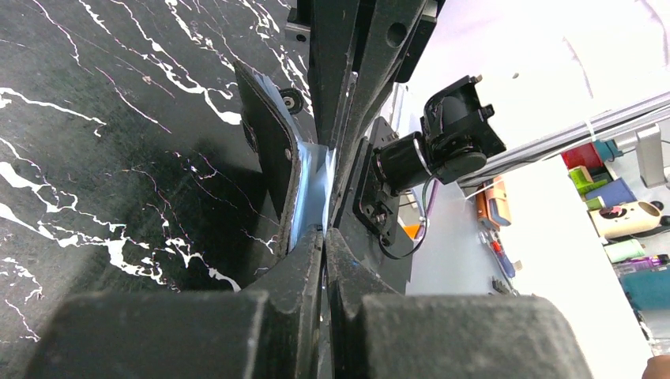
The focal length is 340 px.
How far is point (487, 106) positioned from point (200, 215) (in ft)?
0.929

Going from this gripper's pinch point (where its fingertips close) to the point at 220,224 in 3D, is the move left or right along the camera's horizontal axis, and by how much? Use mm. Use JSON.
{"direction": "left", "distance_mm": 70}

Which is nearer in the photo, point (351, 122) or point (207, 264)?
point (351, 122)

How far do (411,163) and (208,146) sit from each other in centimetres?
23.5

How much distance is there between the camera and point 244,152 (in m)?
0.269

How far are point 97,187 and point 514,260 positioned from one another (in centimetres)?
84.6

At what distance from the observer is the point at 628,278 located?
2.155 metres

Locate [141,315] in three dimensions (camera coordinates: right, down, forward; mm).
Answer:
(-18, 12, 32)

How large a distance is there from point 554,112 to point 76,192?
1.265 feet

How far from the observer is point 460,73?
62.4 centimetres

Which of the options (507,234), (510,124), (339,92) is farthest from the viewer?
(507,234)

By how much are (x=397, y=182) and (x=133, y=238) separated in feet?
0.993

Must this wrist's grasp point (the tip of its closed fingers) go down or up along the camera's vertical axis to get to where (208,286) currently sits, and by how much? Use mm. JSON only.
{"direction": "down", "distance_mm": 39}

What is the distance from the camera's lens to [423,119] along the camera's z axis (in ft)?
1.302

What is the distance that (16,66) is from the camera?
0.551 feet

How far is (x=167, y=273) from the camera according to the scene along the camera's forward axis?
0.621ft

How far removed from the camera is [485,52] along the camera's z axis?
58.7 centimetres

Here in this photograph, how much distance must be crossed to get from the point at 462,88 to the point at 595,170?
3184 mm

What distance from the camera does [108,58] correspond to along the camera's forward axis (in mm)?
208

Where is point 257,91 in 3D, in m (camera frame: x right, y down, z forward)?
(-0.038, -0.054, 0.181)

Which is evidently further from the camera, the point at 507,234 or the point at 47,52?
the point at 507,234

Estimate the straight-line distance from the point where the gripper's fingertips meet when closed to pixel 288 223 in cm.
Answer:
2.3

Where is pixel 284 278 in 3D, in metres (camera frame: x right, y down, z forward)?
(-0.011, 0.022, 0.087)

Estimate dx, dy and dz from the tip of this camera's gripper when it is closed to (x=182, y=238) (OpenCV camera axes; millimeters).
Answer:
(-85, 9, 54)

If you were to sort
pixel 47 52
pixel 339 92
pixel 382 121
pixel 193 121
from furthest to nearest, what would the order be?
1. pixel 382 121
2. pixel 193 121
3. pixel 47 52
4. pixel 339 92

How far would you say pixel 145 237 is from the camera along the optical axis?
0.613 feet
